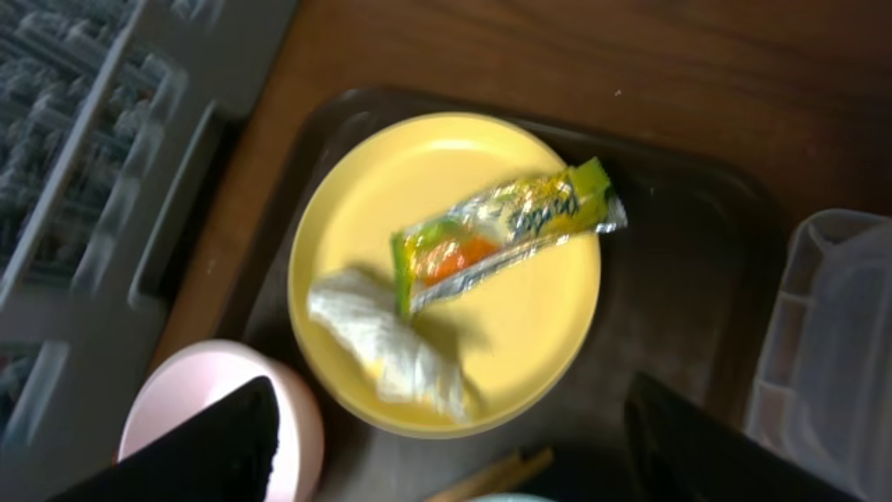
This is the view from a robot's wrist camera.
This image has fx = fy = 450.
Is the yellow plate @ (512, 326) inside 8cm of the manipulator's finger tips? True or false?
False

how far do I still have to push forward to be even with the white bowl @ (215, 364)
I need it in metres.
0.14

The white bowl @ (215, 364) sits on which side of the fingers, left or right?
left

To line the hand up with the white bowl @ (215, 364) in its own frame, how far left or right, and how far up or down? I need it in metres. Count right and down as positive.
[-0.13, 0.10]

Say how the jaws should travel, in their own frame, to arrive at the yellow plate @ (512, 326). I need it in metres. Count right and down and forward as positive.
[0.04, 0.08, 0.14]

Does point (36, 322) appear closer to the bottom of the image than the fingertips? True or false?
False

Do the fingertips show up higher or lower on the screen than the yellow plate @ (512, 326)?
Lower

